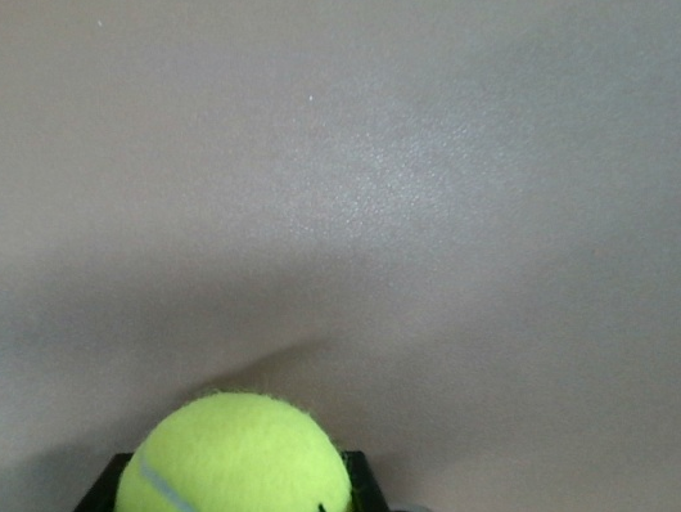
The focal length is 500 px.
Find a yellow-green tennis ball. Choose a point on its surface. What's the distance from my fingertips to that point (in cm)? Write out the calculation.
Where the fingertips would meet: at (239, 474), depth ≈ 16.4 cm
Yellow-green tennis ball: at (234, 502), depth ≈ 11.2 cm
Ahead = object depth - fingertip depth = 11.2 - 16.4 = -5.2 cm
Right of the fingertips ≈ 0.2 cm
Down from the fingertips ≈ -1.2 cm
Straight-line distance = sqrt(ahead^2 + right^2 + down^2) = sqrt((-5.2)^2 + 0.2^2 + (-1.2)^2) = 5.3 cm
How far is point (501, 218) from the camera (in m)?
0.160
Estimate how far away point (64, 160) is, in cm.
16.0
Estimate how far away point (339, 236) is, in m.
0.161
